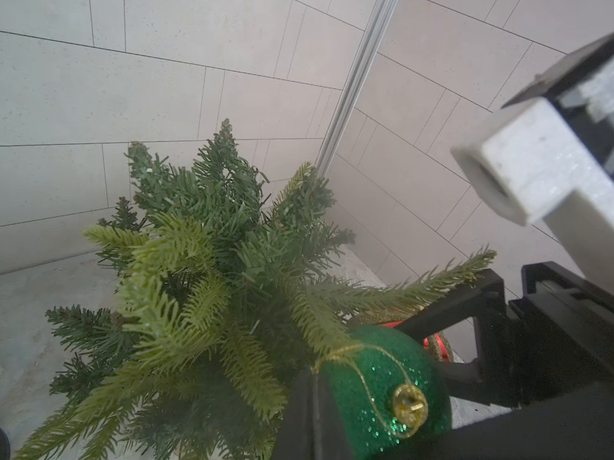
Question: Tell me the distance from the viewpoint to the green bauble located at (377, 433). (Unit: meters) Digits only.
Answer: 0.095

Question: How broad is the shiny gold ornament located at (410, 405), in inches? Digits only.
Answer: 0.5

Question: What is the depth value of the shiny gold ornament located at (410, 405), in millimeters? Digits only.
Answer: 96

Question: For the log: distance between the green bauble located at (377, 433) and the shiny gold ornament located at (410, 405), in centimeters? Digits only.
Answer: 1.4

